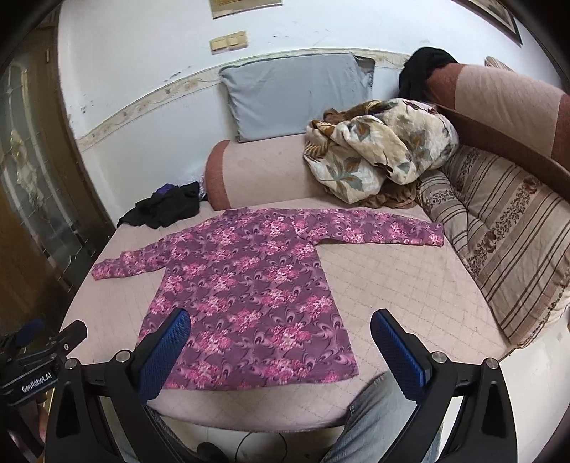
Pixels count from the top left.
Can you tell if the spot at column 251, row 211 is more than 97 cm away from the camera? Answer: no
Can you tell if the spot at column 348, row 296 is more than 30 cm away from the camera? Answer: yes
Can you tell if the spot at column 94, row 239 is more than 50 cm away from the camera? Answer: yes
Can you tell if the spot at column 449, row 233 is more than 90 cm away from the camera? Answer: no
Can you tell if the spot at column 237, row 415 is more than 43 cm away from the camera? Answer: no
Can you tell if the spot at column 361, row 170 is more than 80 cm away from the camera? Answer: no
